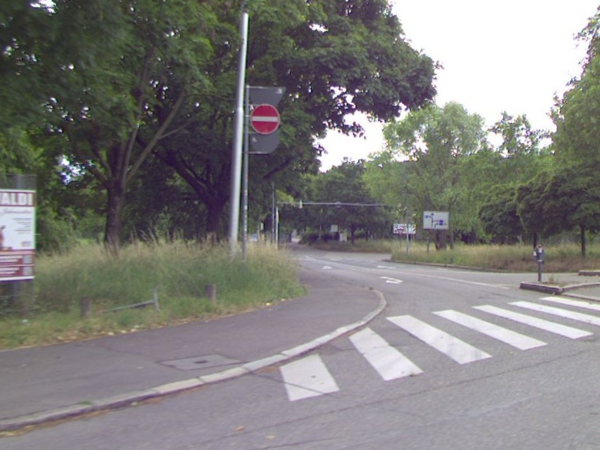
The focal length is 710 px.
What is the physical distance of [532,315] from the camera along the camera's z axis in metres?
11.6

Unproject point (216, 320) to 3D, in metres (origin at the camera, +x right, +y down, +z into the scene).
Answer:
(-1.20, 1.33, 10.45)

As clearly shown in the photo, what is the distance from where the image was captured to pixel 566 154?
120 ft

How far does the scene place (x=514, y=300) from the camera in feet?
47.8

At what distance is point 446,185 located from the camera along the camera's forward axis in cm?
6812

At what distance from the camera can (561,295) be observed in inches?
588

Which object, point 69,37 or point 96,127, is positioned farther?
point 96,127

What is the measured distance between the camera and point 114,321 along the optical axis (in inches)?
386

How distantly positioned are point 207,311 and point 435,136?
177 feet

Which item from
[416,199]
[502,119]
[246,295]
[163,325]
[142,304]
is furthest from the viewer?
[416,199]

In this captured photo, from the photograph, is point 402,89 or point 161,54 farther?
point 402,89

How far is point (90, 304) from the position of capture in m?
11.0

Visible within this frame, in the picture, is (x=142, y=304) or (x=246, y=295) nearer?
(x=142, y=304)

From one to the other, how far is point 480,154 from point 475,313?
46420 mm

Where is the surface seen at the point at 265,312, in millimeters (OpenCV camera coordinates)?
(-553, 1365, 11574)

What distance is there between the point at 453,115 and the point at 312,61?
46154 mm

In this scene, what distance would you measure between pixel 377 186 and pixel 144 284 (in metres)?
57.6

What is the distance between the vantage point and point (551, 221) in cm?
3739

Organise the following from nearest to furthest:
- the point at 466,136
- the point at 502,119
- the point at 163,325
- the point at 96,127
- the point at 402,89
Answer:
1. the point at 163,325
2. the point at 96,127
3. the point at 402,89
4. the point at 502,119
5. the point at 466,136

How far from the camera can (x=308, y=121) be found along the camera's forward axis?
22.3 meters

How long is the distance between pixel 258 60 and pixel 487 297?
1086 cm

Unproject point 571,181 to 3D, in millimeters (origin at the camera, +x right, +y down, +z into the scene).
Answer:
(13004, -2004, 33046)

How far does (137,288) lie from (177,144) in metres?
12.4
